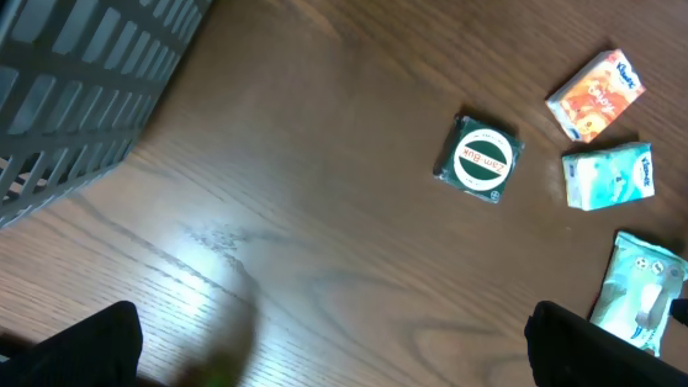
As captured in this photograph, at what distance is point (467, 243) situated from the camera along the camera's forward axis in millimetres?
405

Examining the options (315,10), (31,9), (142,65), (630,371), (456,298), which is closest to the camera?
(630,371)

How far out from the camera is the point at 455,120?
1.260ft

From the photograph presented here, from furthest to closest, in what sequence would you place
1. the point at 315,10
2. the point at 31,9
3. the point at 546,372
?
the point at 315,10 → the point at 31,9 → the point at 546,372

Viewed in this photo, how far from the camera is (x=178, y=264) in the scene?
374 mm

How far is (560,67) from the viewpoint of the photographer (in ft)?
1.275

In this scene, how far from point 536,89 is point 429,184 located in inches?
5.46

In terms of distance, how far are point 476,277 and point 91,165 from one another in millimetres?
355

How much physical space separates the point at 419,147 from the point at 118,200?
0.284m

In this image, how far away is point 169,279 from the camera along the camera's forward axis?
375 millimetres

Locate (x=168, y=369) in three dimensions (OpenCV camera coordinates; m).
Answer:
(-0.172, 0.172, 0.388)

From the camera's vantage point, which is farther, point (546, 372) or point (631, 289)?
point (631, 289)

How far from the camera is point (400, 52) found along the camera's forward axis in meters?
0.369

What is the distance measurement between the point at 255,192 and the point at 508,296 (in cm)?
27.7

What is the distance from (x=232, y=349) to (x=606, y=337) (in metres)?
0.375

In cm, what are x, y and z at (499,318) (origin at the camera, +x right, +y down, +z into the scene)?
(16.1, 12.9, 42.1)

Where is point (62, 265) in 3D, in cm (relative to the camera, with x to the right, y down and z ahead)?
(-26.2, 6.7, 36.2)

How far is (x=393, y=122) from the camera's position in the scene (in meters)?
0.378

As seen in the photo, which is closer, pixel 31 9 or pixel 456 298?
pixel 31 9

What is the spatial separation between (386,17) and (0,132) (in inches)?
12.12

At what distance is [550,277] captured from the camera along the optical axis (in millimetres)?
421

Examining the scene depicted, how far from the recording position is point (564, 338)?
84mm

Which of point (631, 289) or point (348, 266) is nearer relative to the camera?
point (348, 266)
